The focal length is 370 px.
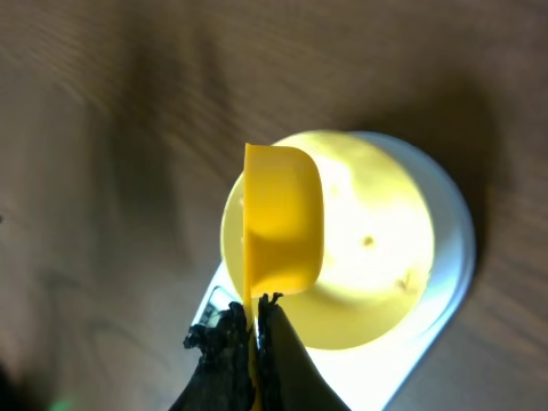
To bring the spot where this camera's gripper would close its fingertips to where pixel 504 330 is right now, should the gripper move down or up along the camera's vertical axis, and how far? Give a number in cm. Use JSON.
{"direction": "down", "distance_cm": 4.2}

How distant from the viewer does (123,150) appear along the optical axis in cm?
38.6

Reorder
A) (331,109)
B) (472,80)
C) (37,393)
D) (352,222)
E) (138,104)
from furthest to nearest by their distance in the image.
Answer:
1. (37,393)
2. (138,104)
3. (331,109)
4. (472,80)
5. (352,222)

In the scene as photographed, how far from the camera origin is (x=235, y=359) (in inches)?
2.80

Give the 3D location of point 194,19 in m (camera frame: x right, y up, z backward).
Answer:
(-0.077, 0.181, -0.353)

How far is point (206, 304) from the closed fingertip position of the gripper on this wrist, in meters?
0.226

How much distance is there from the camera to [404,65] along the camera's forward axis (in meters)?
0.269

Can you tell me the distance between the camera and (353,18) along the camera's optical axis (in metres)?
0.287

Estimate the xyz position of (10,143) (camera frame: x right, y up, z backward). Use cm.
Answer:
(-36.6, 8.7, -48.2)

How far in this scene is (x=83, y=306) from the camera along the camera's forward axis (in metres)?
0.402

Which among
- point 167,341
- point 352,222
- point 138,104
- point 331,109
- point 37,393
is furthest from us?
point 37,393

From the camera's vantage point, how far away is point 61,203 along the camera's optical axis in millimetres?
429

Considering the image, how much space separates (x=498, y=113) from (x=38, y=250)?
1.628 ft

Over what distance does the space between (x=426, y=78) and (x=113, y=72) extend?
32.1 cm

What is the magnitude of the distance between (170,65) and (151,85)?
0.030 m

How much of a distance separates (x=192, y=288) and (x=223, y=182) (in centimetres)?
10.3

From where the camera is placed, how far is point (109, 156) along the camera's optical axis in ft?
1.298

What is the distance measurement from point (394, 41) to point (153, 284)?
297mm

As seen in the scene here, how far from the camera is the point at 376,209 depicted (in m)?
0.215

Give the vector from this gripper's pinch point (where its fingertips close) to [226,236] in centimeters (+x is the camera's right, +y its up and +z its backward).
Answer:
(-2.1, 1.5, -13.6)

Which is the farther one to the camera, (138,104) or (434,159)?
(138,104)

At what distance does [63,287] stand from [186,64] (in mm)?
294

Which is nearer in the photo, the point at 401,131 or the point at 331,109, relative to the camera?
the point at 401,131

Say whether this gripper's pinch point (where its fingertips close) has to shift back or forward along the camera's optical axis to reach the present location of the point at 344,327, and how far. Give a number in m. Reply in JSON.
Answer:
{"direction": "forward", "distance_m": 0.122}

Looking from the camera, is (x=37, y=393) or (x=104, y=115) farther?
(x=37, y=393)

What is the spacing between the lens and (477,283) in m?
0.245

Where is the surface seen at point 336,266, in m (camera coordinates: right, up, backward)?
(0.038, -0.038, -0.236)
